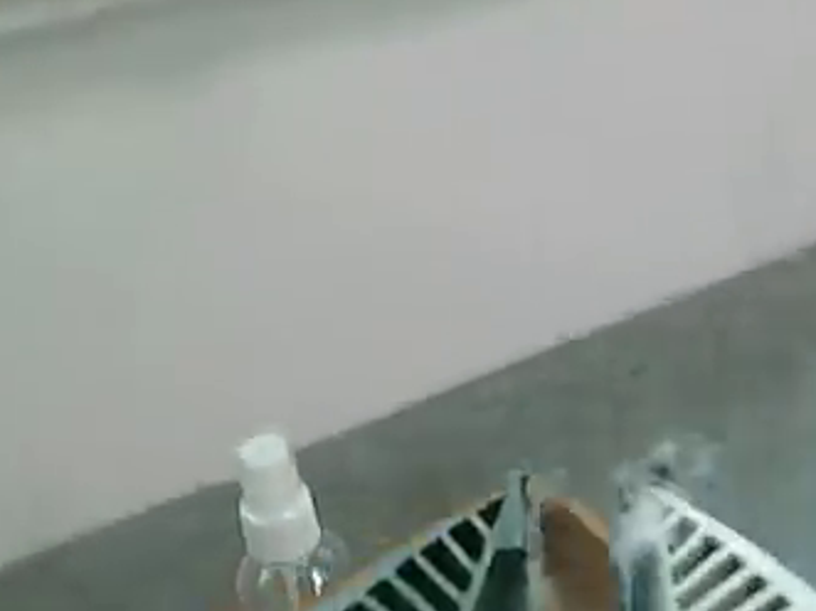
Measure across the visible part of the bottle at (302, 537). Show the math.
Real span ≈ 3.0 cm
Edge pixels: (243, 536), (334, 538)
Apparent span = sqrt((334 - 243)^2 + (538 - 536)^2) = 91 px
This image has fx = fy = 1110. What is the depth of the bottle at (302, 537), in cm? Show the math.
Distance from the camera = focal length * real span / apparent span = 1110 * 3.0 / 91 = 36.6 cm
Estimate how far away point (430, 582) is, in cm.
11.2
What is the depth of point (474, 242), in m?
0.570
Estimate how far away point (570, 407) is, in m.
0.579
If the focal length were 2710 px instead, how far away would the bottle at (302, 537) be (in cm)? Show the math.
Distance from the camera = focal length * real span / apparent span = 2710 * 3.0 / 91 = 89.3 cm
